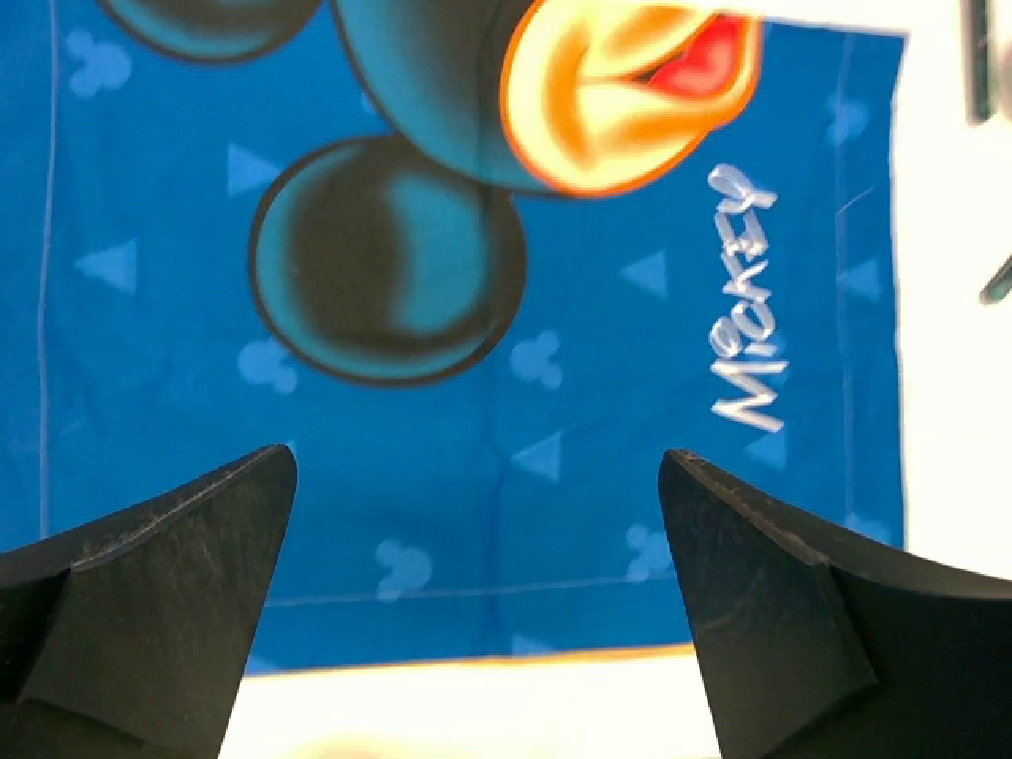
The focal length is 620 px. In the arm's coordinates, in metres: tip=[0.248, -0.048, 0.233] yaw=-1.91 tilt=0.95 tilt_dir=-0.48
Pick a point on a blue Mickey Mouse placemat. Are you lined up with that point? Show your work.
Blue Mickey Mouse placemat: at (483, 253)
Where the gripper would land, going straight down: (419, 438)
Error right in the image ≈ 0.037 m
Error up in the image ≈ 0.112 m
Image right, in the arm's axes = (cos(yaw), sin(yaw)) = (cos(-1.91), sin(-1.91)) = (-0.333, -0.943)
Image up, in the arm's axes = (-sin(yaw), cos(yaw)) = (0.943, -0.333)
Move = error right · image right + error up · image up = 0.037 · (-0.333, -0.943) + 0.112 · (0.943, -0.333) = (0.093, -0.072) m
Target = tip + move = (0.248, -0.048) + (0.093, -0.072) = (0.341, -0.120) m
Length of the move = √(0.093² + (-0.072)²) = 0.118 m
Lined up (within 0.02 m)? 0.118 ≥ 0.02, so no
